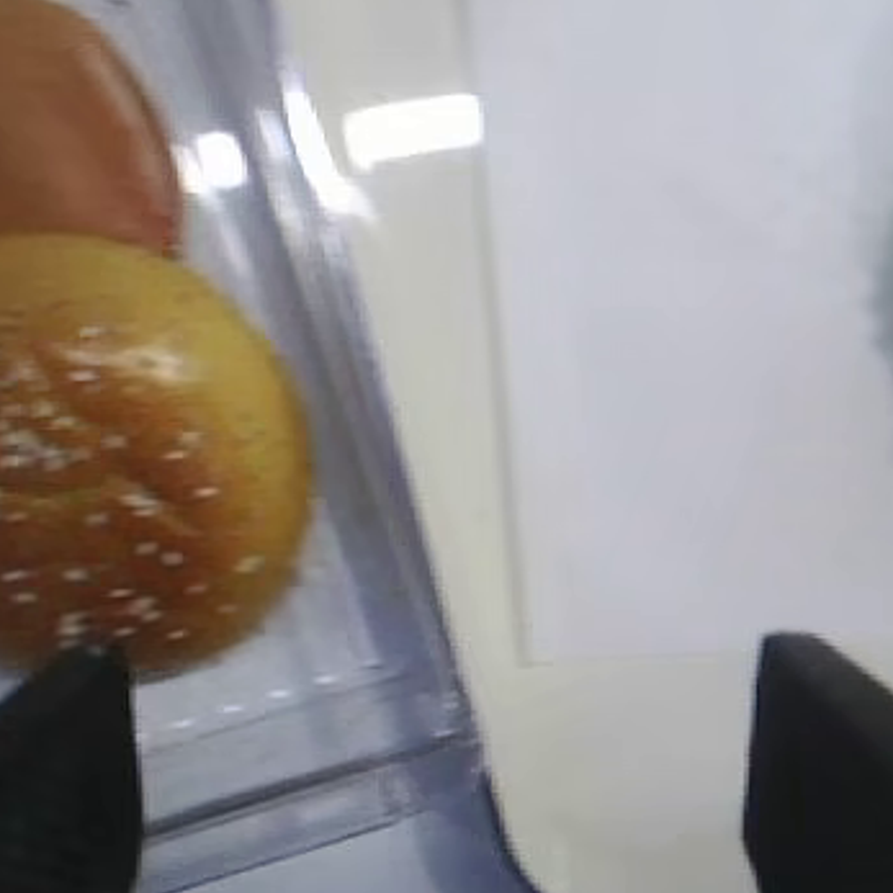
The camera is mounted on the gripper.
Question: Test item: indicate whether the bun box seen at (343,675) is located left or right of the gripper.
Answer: left

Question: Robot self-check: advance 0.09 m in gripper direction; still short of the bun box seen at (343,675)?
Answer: Yes

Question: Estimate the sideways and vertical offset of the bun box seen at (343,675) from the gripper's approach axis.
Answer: Left by 0.019 m; down by 0.072 m

